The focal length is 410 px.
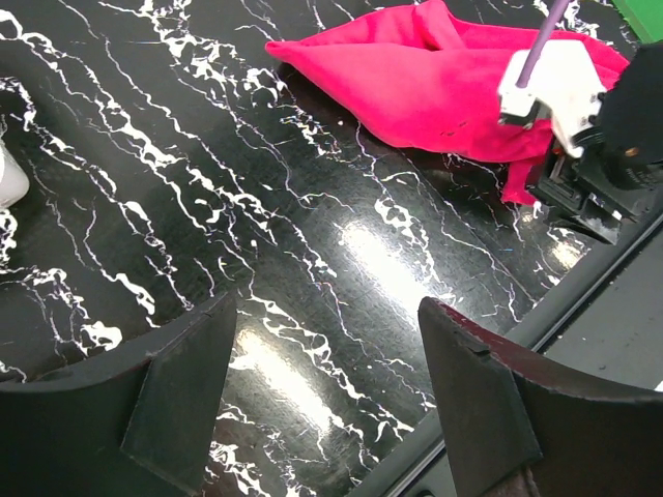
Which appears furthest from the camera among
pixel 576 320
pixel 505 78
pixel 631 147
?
pixel 576 320

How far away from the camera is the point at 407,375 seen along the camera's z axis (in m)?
0.425

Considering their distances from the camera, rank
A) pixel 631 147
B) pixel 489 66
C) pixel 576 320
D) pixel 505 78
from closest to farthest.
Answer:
pixel 631 147 < pixel 505 78 < pixel 489 66 < pixel 576 320

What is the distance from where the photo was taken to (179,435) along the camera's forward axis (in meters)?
0.094

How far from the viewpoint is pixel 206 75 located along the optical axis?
414mm

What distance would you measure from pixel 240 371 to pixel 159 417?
344 millimetres

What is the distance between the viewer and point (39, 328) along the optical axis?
1.292ft

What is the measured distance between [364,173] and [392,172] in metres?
0.030

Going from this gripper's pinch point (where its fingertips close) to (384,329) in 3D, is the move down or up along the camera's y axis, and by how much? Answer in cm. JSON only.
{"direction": "down", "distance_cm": 6.2}

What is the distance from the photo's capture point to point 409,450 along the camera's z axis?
42.6 centimetres

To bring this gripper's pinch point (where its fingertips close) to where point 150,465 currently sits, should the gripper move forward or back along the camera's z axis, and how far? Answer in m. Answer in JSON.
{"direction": "back", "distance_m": 0.070}

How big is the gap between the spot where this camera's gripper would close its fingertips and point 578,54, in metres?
0.255

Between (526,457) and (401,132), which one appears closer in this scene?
(526,457)

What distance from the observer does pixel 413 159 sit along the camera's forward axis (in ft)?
1.413

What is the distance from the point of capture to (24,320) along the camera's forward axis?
15.46 inches

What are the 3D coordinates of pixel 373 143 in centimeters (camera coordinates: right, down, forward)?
(4.3, -11.5, 42.7)

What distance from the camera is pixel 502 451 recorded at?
0.263 ft

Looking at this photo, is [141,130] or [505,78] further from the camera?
[141,130]

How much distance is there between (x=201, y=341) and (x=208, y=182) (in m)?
0.330

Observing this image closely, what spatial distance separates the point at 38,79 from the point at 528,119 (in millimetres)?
455

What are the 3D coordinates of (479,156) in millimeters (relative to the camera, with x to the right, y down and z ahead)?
(148, -97, 409)

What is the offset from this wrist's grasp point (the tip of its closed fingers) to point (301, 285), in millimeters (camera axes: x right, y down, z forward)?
(-30, 15, 268)

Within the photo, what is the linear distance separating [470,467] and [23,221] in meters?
0.459

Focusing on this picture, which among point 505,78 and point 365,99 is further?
point 365,99

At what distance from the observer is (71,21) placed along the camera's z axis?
0.404m

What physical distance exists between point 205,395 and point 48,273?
0.375 m

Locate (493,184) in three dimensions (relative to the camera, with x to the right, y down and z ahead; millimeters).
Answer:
(175, -73, 438)
